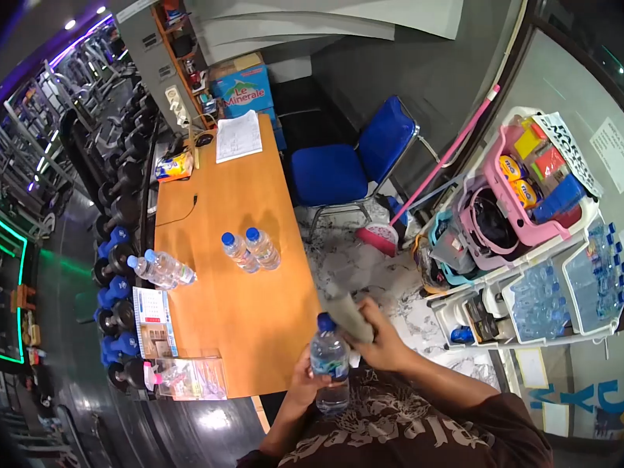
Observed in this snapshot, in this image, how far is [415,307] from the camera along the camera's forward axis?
146.5 centimetres

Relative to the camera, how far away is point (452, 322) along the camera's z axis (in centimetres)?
137.5

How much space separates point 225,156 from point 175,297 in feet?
2.144

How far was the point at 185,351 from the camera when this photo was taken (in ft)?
2.236

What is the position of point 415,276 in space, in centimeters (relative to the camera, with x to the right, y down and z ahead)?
(72.0, 29.7, 155.5)

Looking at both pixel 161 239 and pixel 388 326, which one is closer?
pixel 388 326

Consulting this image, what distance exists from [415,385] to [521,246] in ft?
2.437

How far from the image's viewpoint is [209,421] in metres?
1.238

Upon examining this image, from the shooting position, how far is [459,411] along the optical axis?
270mm

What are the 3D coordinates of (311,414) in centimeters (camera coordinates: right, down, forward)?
(-0.4, 34.9, 37.2)

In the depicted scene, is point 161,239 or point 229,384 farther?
point 161,239

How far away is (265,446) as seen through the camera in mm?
314

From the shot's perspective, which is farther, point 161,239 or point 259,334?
point 161,239

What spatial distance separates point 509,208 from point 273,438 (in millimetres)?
875

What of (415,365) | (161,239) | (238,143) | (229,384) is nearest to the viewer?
(415,365)

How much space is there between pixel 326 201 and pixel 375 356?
1.067 metres

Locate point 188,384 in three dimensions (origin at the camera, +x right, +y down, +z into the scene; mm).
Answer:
(-433, 515, 630)

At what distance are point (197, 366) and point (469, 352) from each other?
1658 mm

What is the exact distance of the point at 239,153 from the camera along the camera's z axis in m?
1.025

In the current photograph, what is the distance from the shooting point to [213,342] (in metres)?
0.691

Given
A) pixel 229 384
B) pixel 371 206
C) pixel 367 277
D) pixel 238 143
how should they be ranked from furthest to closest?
pixel 371 206 → pixel 367 277 → pixel 238 143 → pixel 229 384

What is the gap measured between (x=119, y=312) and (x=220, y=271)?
0.429m

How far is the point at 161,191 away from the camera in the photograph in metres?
0.988
